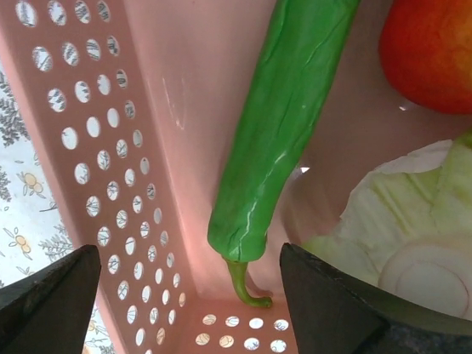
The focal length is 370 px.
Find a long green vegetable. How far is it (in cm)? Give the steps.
Location: (278, 128)
Endpoints: (235, 132), (301, 152)
Span in pixels = sqrt((301 - 235)^2 + (152 - 132)^2) = 69 px
Physical span: about 3.1 cm
Distance from the camera = focal length * physical span / span in pixels = 370 * 3.1 / 69 = 16.6 cm
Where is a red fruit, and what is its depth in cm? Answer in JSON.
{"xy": [465, 51], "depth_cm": 9.7}
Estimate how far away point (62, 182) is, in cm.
13.9
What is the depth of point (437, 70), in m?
0.109
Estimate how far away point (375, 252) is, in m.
0.138
